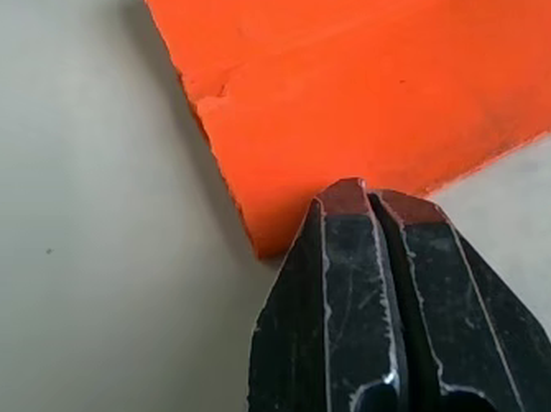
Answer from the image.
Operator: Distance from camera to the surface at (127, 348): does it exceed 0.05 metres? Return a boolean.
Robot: true
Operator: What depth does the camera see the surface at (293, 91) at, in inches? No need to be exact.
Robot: 5
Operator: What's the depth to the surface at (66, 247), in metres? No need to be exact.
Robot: 0.11
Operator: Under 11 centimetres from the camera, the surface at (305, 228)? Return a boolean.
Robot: true
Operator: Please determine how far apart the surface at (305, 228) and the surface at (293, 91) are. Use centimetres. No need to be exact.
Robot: 4
